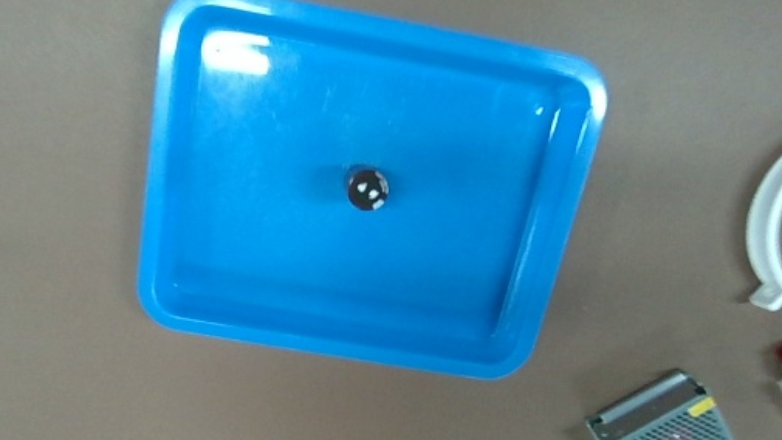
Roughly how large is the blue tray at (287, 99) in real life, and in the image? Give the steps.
True span ≈ 33.1 cm
Edge pixels: (151, 149), (570, 225)
Span in pixels = sqrt((570 - 151)^2 + (225 - 149)^2) = 426 px
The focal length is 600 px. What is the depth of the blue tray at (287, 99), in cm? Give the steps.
Depth = focal length * true span / span in pixels = 600 * 33.1 / 426 = 46.6 cm
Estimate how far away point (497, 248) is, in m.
0.509
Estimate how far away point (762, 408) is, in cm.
56.4
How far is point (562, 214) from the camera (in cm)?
47.3
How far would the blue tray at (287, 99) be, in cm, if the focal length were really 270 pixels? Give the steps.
Depth = focal length * true span / span in pixels = 270 * 33.1 / 426 = 21.0 cm
